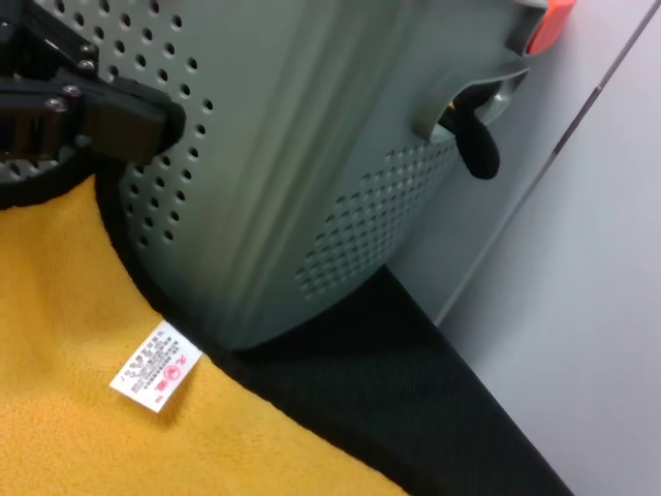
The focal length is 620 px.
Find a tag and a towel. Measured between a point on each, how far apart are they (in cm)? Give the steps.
Tag: at (166, 357), depth ≈ 25.8 cm
Towel: at (74, 315), depth ≈ 25.5 cm
Offset in the image plane ≈ 4.0 cm
Depth offset = 25.8 - 25.5 = 0.3 cm
Straight-line distance = √(offset in the image plane² + depth offset²) = √(4.0² + 0.3²) = 4.0 cm
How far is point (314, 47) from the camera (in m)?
0.197
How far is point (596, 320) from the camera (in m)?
0.377
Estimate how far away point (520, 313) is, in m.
0.413
